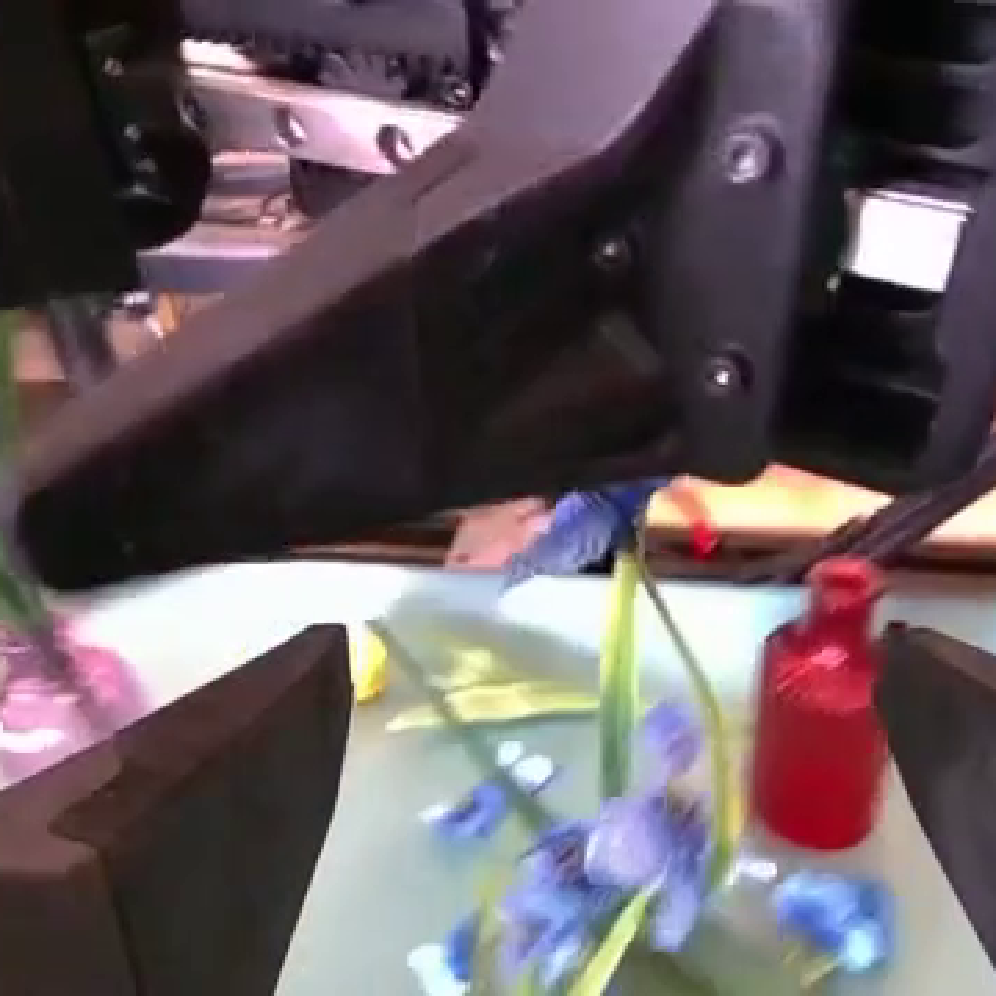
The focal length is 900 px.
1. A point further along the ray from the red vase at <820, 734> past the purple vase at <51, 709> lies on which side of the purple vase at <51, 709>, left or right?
left
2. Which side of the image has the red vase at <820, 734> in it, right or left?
right
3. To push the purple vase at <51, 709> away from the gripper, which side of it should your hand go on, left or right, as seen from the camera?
right
